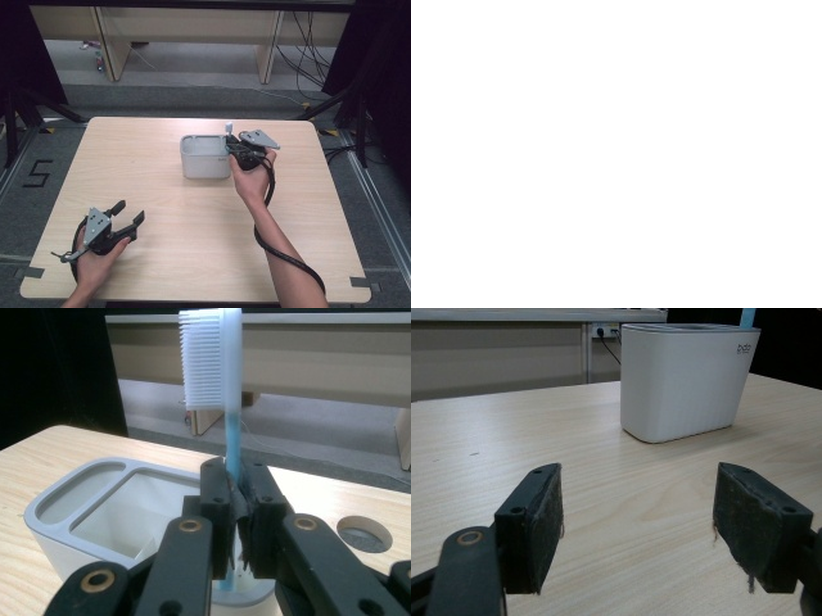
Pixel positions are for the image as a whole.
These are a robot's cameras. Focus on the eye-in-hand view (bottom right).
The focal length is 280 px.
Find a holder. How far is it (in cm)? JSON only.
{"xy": [687, 374], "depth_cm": 27.1}
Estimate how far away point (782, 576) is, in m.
0.07
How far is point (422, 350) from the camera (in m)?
1.22
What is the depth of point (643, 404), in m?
0.28
